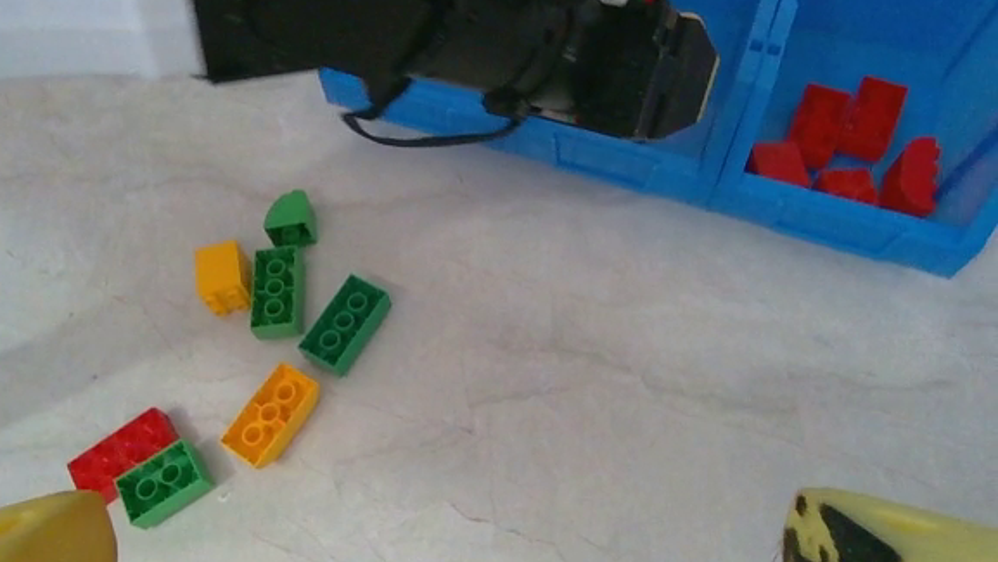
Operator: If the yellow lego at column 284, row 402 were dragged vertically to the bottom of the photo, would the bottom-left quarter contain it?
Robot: Yes
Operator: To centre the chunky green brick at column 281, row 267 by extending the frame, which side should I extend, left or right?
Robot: Left
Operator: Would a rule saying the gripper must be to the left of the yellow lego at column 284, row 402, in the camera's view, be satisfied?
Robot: No
